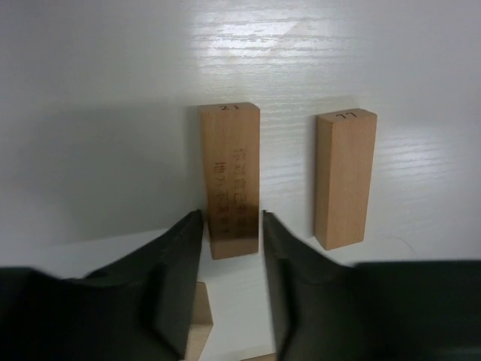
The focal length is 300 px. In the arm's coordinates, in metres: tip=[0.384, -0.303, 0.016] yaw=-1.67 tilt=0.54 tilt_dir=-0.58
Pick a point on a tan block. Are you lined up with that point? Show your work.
Tan block: pixel (228, 162)
Going straight down, the gripper lands at: (230, 217)
Error right in the picture ~ -0.002 m
Error up in the picture ~ 0.032 m
Picture right, in the arm's axes = (cos(yaw), sin(yaw)) = (cos(-1.67), sin(-1.67)) = (-0.099, -0.995)
Picture up, in the arm's axes = (-sin(yaw), cos(yaw)) = (0.995, -0.099)
Move = error right * picture right + error up * picture up = -0.002 * (-0.099, -0.995) + 0.032 * (0.995, -0.099) = (0.032, -0.001) m
Target = tip + move = (0.384, -0.303) + (0.032, -0.001) = (0.416, -0.304) m
Length of the move = sqrt(0.032**2 + (-0.001)**2) = 0.032 m
Lined up (within 0.02 m)? 0.032 >= 0.02, so no
